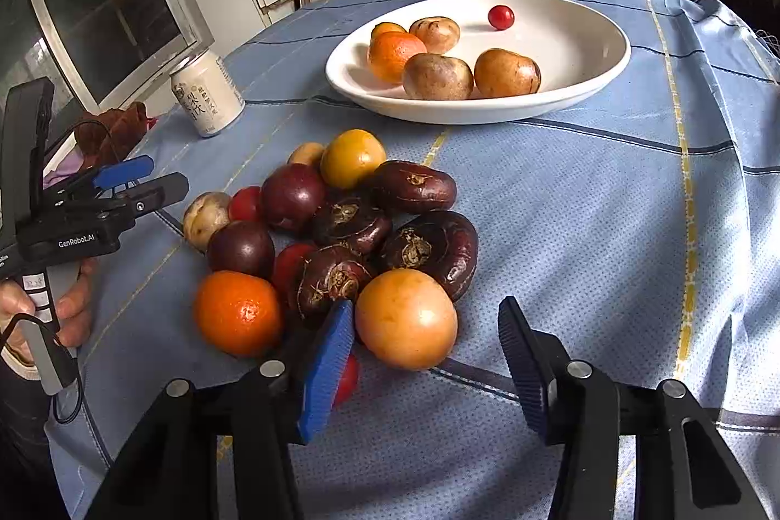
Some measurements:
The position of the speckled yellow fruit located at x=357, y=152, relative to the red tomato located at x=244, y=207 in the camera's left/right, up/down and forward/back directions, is 7.1 cm to the right, 2.9 cm up and 0.4 cm back.
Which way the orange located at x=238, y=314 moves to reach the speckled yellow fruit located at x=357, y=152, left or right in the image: right.
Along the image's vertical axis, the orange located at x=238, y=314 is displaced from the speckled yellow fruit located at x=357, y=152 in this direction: down.
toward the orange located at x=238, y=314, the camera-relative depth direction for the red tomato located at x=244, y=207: closer
